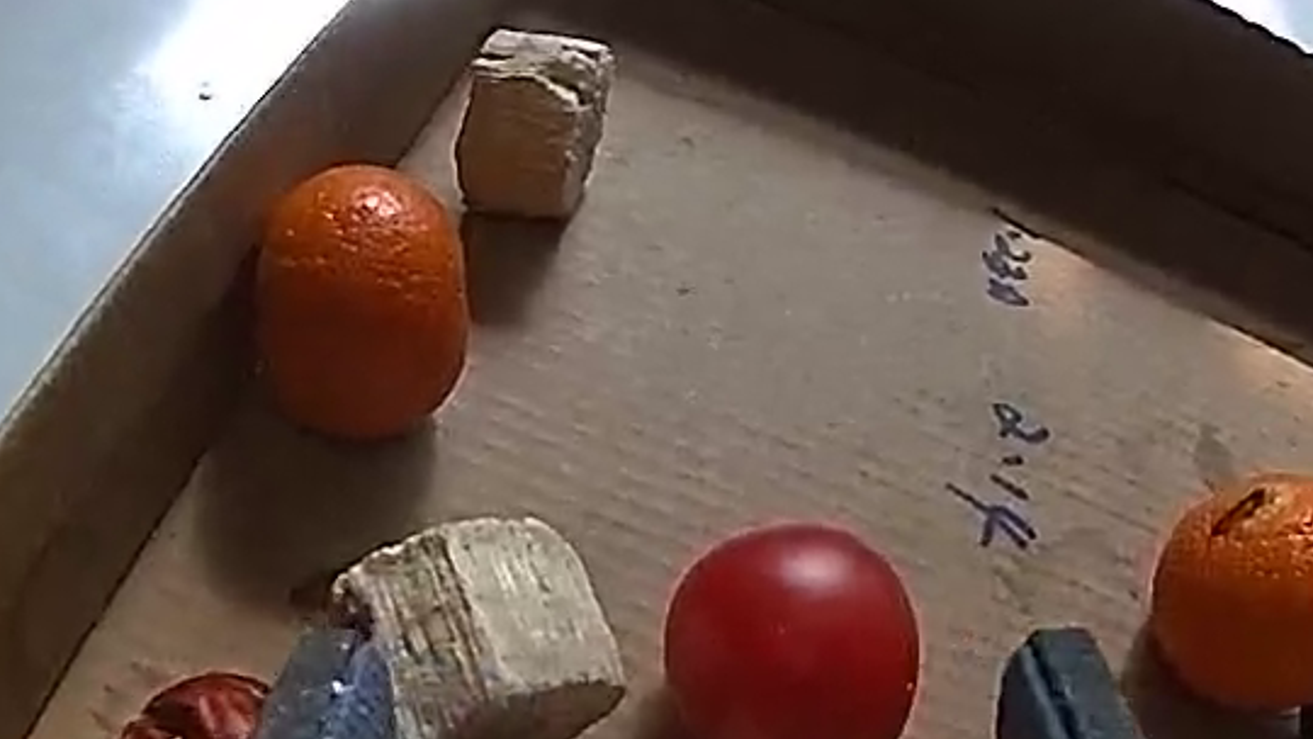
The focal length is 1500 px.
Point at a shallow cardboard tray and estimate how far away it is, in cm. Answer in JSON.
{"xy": [954, 219], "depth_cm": 25.6}
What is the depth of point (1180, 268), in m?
0.27
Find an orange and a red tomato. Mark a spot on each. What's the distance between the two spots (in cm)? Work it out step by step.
Orange: at (1280, 570), depth ≈ 18.5 cm
Red tomato: at (793, 635), depth ≈ 16.2 cm
Offset in the image plane ≈ 6.6 cm
Depth offset = 18.5 − 16.2 = 2.3 cm
Distance = √(offset in the image plane² + depth offset²) = √(6.6² + 2.3²) = 7.0 cm
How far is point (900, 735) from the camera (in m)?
0.17
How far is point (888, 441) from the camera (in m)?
0.22
